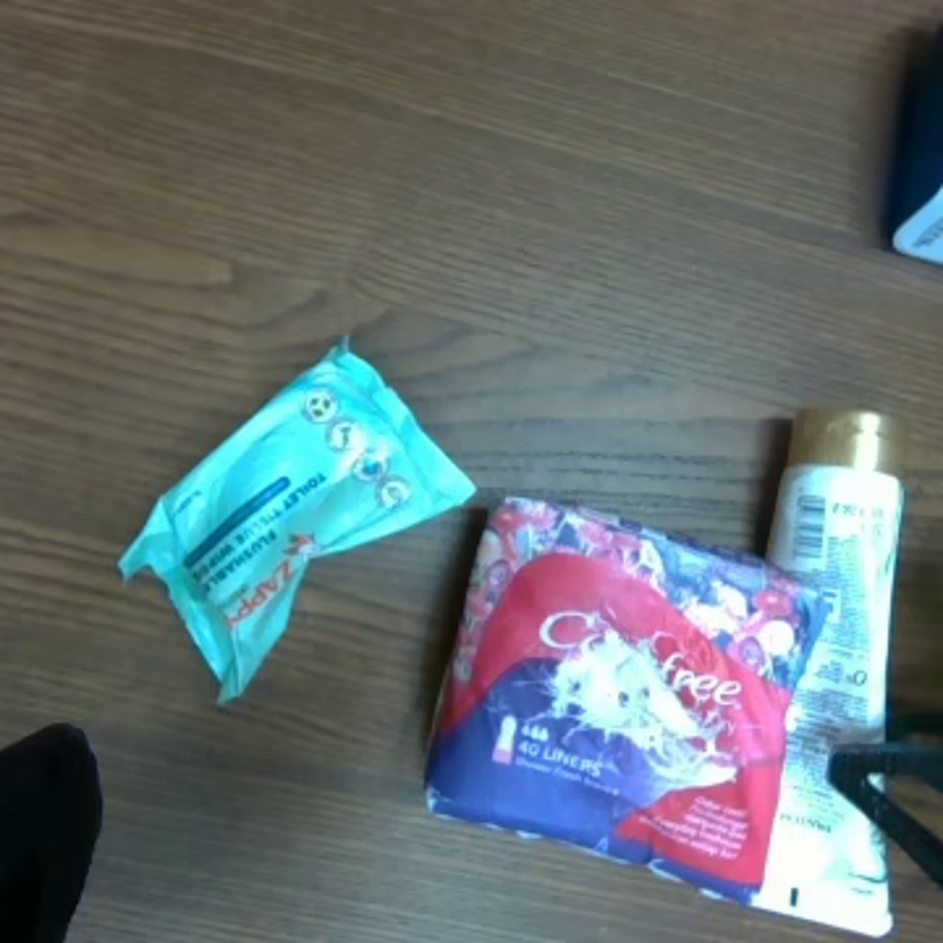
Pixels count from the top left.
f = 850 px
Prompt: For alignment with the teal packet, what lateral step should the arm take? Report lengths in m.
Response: left by 0.076 m

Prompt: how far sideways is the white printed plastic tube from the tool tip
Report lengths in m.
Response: right by 0.127 m

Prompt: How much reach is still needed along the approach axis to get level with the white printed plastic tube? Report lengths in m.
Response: 0.232 m

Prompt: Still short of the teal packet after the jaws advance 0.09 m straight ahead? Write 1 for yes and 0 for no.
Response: 1

